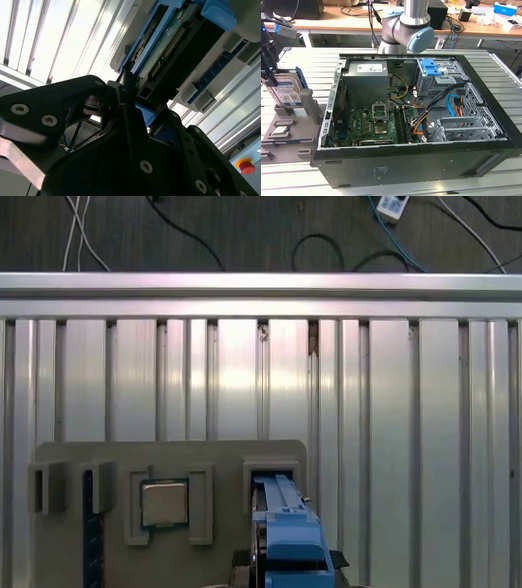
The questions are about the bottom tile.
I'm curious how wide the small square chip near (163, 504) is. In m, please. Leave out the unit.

0.034

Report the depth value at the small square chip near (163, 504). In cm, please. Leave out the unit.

28.1

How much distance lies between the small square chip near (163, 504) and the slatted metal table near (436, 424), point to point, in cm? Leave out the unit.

21.9

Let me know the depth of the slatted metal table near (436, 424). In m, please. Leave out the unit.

0.303

